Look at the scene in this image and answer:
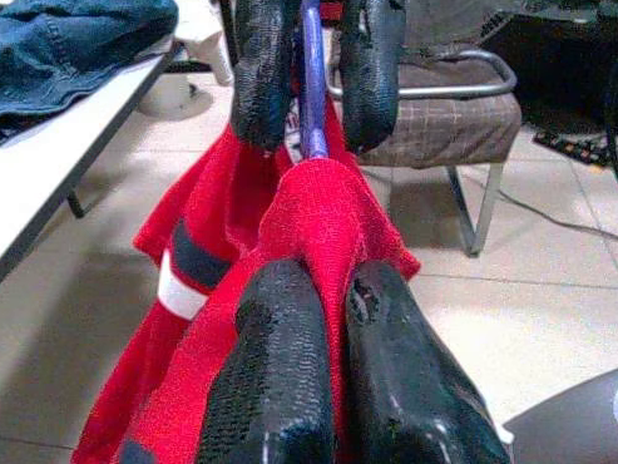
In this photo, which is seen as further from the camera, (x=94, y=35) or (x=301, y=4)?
(x=94, y=35)

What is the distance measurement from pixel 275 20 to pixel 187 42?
2.004 ft

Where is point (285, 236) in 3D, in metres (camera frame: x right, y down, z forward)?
(-0.004, 0.001, 0.094)

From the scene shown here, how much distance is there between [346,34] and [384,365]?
0.341 feet

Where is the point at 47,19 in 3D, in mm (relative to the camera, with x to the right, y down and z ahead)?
(-273, -222, 526)

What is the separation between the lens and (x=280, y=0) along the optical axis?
130mm

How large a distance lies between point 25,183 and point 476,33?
3.702ft

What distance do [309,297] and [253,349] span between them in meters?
0.01

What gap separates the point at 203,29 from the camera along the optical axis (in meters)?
0.69

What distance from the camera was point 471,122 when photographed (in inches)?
43.26

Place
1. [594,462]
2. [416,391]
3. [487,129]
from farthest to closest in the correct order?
[487,129]
[594,462]
[416,391]

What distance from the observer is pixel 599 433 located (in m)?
0.35

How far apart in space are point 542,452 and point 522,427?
27 millimetres

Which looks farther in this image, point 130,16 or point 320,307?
point 130,16

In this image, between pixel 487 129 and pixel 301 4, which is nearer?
pixel 301 4

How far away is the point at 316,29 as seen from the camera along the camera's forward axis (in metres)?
0.14

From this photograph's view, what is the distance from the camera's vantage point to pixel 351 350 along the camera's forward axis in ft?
0.23

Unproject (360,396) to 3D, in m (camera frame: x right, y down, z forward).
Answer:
(0.006, 0.020, 0.063)

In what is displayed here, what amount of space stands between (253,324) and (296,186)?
0.04m

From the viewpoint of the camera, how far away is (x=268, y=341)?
0.213 feet

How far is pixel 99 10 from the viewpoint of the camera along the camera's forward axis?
0.56 m

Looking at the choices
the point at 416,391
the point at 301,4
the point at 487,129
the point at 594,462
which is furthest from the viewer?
the point at 487,129

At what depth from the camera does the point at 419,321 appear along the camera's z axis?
0.229 feet
